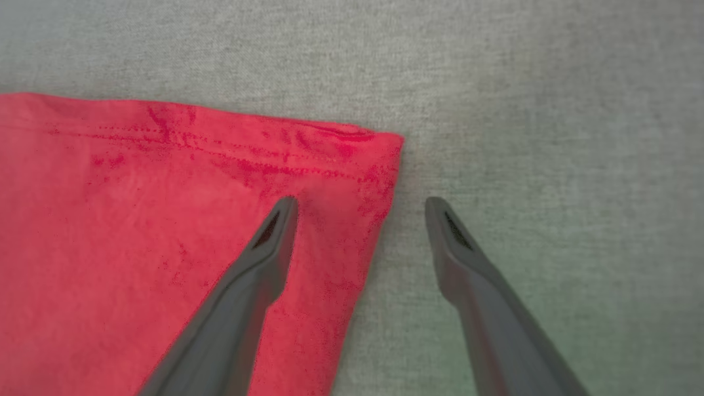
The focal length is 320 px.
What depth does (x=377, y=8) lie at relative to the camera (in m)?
0.145

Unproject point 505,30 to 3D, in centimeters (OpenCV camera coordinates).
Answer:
(6.6, -7.2, 13.3)

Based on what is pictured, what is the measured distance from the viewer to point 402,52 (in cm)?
13.9

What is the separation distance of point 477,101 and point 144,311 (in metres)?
0.171

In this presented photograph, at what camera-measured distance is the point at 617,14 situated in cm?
12.7

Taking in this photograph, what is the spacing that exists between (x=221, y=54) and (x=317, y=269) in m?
0.116

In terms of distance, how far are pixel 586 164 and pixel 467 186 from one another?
1.81 inches

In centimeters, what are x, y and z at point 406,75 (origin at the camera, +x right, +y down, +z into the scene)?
(2.4, -5.4, 13.8)

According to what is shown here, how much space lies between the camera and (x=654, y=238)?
0.379 feet

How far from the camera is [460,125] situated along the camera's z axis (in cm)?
13.1

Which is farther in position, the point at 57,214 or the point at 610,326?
the point at 57,214

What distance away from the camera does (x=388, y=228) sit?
0.133m

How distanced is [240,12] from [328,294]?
0.144 metres

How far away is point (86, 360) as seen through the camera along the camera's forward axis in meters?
0.138

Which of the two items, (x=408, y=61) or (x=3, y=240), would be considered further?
(x=3, y=240)

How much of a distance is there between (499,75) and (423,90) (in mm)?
32

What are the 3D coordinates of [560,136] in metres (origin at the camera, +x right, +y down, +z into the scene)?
(0.083, -0.025, 0.124)

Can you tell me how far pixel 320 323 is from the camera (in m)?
0.130

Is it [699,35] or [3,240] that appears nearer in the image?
[699,35]

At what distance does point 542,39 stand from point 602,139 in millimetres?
48

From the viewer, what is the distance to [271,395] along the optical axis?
12.9 centimetres
